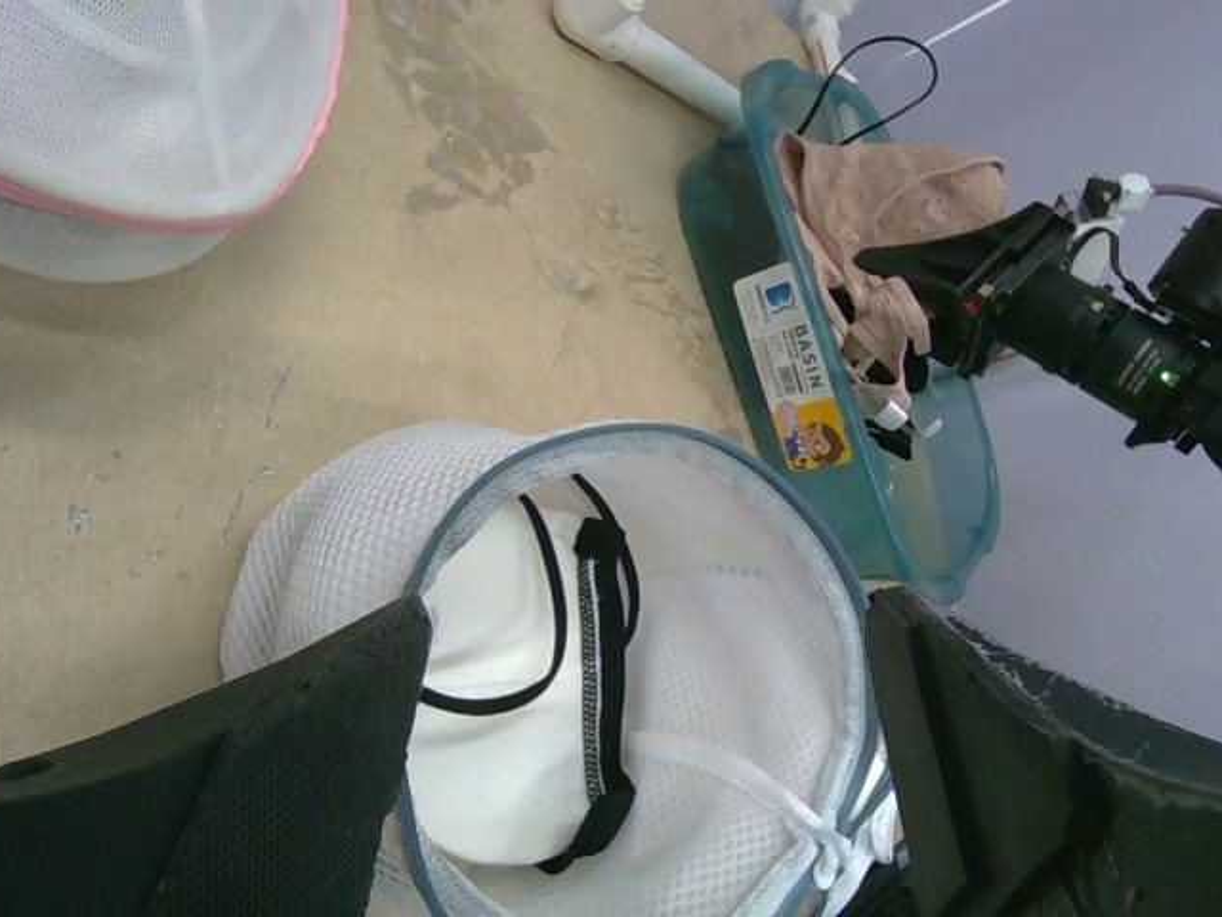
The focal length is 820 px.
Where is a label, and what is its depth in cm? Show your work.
Position in the image: (789, 358)
Edges: (766, 270), (828, 467)
Apparent size = √((828 − 766)² + (467 − 270)²) = 207 px
True size ≈ 12.5 cm
Depth = focal length × true size / apparent size = 820 × 12.5 / 207 = 49.5 cm
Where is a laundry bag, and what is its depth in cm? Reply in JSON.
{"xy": [749, 826], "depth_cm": 26.2}
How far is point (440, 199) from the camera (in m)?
0.367
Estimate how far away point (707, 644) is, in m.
0.307
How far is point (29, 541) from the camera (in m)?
0.220
